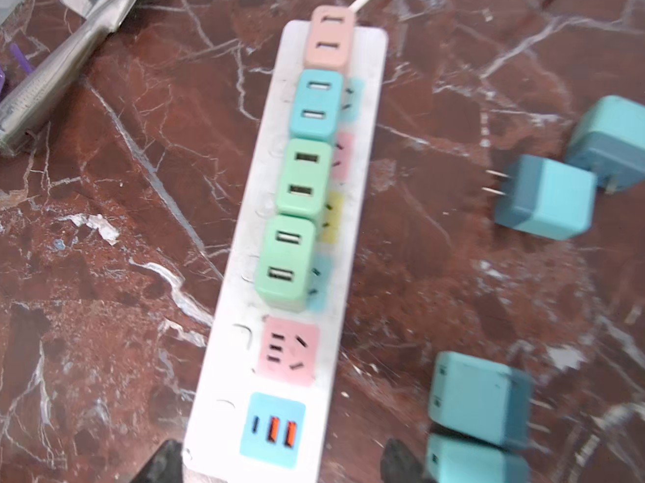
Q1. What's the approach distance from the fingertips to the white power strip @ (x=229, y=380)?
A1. about 86 mm

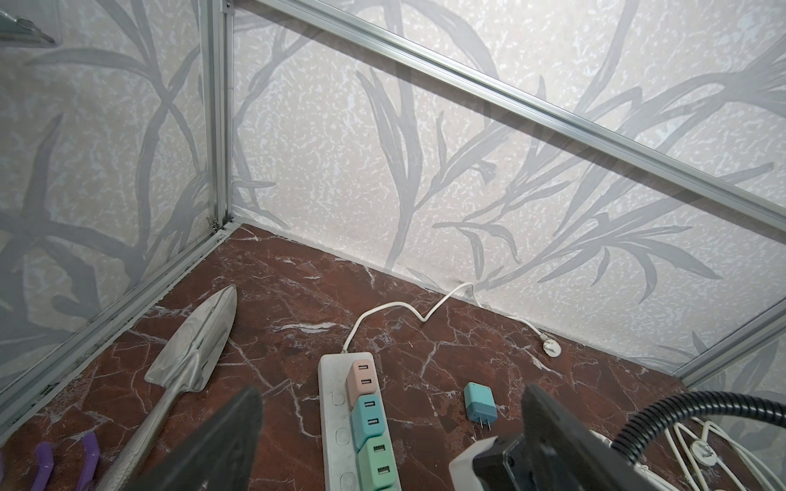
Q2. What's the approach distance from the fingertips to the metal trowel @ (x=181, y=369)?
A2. about 172 mm

